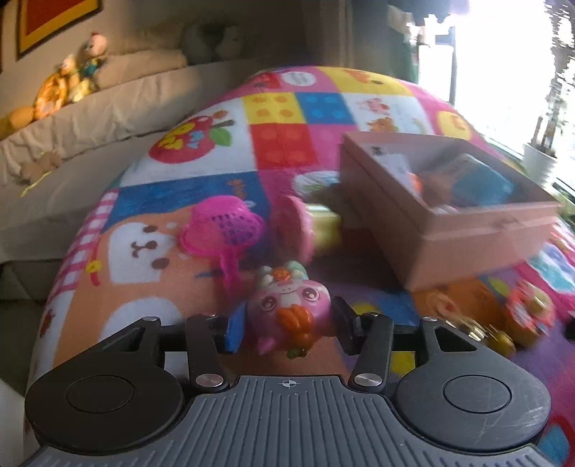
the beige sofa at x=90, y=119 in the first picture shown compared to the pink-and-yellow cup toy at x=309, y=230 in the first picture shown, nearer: pink-and-yellow cup toy
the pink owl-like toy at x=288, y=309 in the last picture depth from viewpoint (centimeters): 11.8
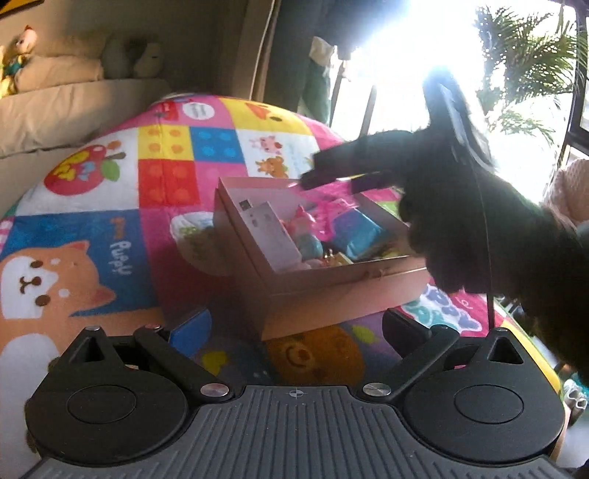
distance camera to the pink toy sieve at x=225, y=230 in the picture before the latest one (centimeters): 23.1
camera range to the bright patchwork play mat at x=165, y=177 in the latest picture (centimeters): 39.0
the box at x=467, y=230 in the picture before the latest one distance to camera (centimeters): 15.9
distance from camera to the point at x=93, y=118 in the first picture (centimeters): 92.1
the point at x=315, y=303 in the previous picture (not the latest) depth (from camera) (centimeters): 12.2
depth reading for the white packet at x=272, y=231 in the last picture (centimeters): 25.9
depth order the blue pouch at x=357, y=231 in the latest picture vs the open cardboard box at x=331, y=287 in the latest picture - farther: blue pouch
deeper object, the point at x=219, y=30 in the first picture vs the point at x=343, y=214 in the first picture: point at x=219, y=30 in the first picture
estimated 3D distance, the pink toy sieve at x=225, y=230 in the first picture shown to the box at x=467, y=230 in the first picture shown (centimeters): 19.5
